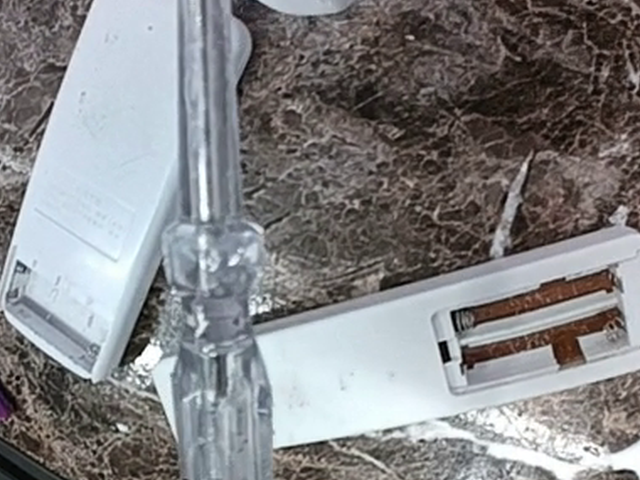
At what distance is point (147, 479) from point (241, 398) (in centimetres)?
15.3

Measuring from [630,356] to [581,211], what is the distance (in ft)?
0.137

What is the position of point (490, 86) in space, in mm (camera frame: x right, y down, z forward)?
(48, -43, 154)

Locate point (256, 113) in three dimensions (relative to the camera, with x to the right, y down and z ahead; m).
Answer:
(-0.019, -0.038, 0.172)

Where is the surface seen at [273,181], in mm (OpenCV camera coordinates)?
(-14, -18, 173)

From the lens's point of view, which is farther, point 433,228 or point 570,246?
point 433,228

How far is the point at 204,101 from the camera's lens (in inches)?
2.85

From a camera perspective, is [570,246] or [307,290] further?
[307,290]

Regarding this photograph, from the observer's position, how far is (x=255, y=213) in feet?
0.579

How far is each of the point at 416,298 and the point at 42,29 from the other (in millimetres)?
161

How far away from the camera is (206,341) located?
0.245ft

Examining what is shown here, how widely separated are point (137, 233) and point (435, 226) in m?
0.088

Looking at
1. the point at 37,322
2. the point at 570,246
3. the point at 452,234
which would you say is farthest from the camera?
the point at 37,322

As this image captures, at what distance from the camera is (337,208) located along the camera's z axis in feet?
0.557

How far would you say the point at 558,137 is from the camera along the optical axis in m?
0.151

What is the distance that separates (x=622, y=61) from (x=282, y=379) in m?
0.132

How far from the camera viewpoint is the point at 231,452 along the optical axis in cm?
7.7

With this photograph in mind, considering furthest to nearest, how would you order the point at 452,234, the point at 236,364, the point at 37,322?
the point at 37,322 > the point at 452,234 > the point at 236,364

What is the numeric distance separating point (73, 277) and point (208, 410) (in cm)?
12.2

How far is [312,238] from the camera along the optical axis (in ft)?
0.568

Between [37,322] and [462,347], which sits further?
[37,322]

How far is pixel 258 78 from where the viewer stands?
170 millimetres

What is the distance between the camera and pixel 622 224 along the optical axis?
5.89 inches
